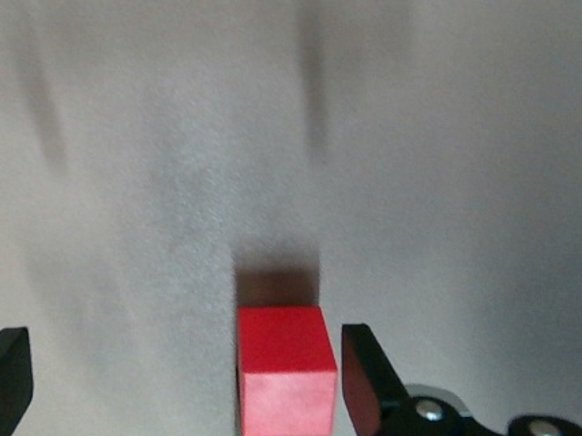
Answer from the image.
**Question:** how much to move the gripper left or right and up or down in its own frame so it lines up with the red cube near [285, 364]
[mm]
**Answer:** The alignment correction needed for the red cube near [285, 364] in gripper coordinates is 34 millimeters right and 22 millimeters down.

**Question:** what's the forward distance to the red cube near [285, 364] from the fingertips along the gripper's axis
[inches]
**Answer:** Roughly 0.8 inches.

